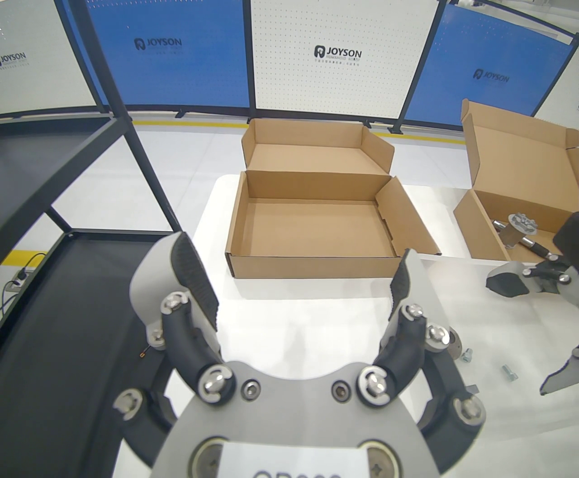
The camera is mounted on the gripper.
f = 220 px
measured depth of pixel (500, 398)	25.9 centimetres
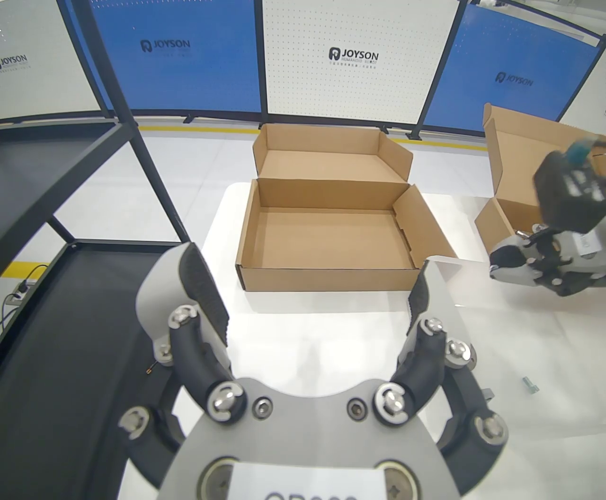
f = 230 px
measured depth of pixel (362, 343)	31.1 centimetres
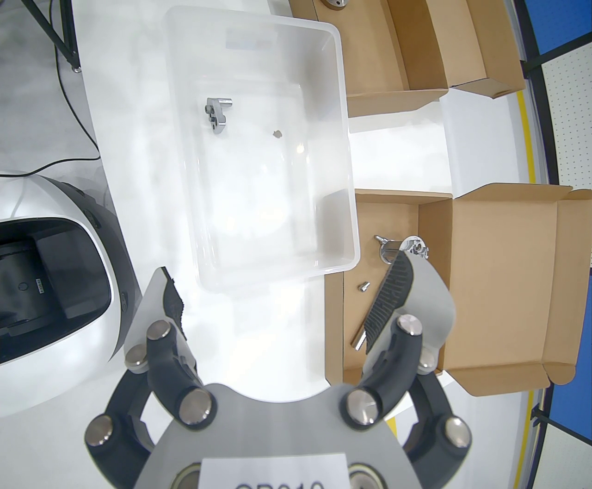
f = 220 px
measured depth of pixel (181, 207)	31.0 centimetres
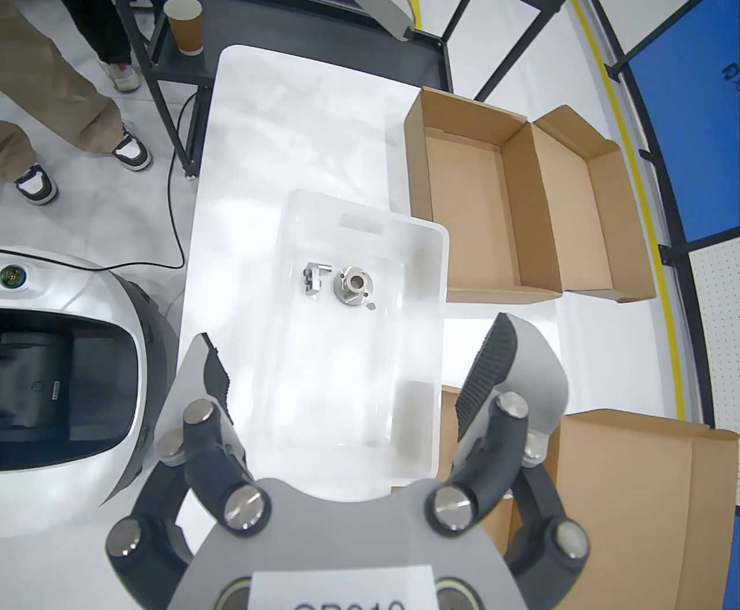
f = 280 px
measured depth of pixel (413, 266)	38.2 centimetres
